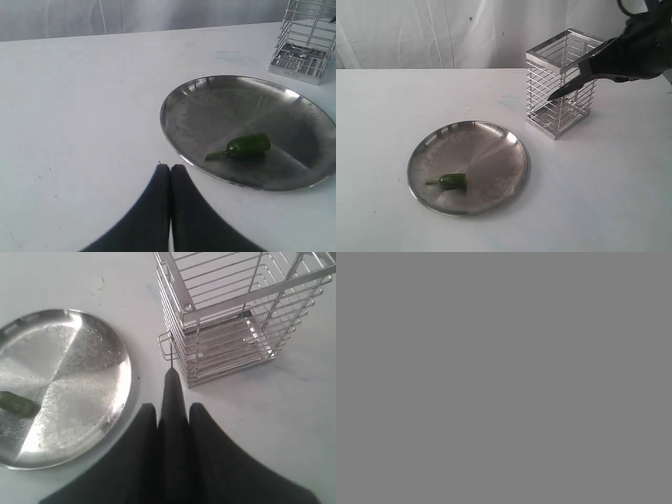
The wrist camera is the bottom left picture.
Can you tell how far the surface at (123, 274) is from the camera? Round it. 23 in
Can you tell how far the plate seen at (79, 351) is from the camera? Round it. 19 in
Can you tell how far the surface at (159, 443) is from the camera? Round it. 4 in
